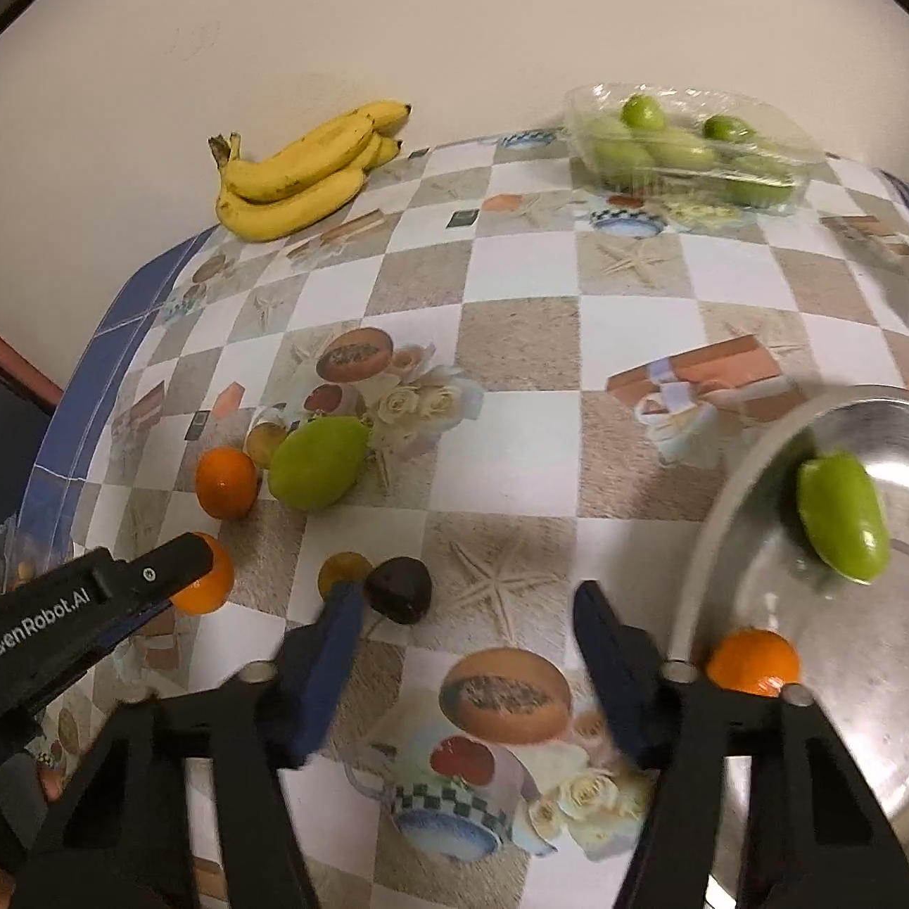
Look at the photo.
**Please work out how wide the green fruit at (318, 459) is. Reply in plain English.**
Edge to edge, the green fruit at (318, 459) spans 53 mm.

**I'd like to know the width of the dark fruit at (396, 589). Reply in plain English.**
Edge to edge, the dark fruit at (396, 589) spans 26 mm.

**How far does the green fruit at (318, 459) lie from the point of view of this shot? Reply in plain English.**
The green fruit at (318, 459) lies at roughly 187 mm from the camera.

